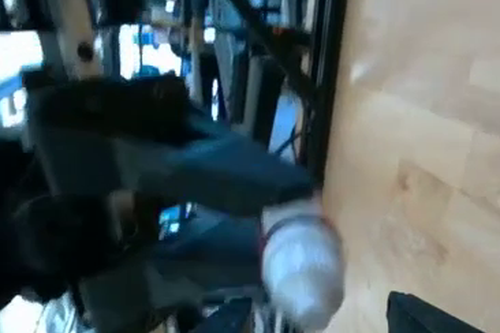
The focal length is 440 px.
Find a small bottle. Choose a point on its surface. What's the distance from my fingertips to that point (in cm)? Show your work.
Where the fingertips would meet: at (317, 306), depth ≈ 11.0 cm
Small bottle: at (302, 257), depth ≈ 9.5 cm
Forward = object depth − fingertip depth = 9.5 − 11.0 = -1.5 cm
Right of the fingertips ≈ -0.5 cm
Down from the fingertips ≈ -1.3 cm
Total distance = √(forward² + right² + down²) = √((-1.5)² + (-0.5)² + (-1.3)²) = 2.0 cm
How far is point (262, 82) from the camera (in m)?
0.819
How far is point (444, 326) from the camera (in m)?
0.084
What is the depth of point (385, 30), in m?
0.440
